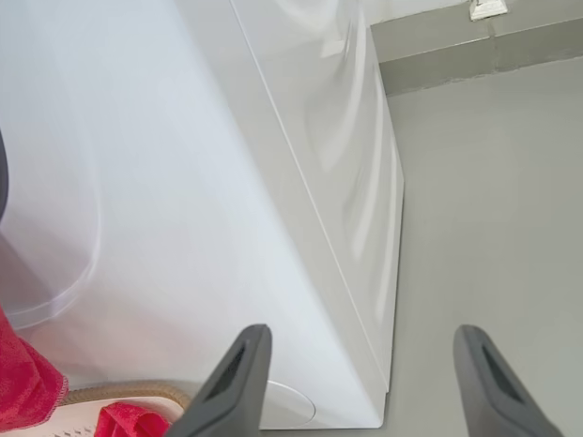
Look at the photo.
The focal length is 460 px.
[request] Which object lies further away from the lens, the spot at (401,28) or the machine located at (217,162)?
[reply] The spot at (401,28)
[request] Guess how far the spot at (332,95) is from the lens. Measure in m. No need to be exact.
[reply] 0.41 m
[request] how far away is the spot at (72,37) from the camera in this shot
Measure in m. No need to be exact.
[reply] 0.23 m
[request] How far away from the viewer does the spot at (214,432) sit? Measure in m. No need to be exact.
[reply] 0.07 m
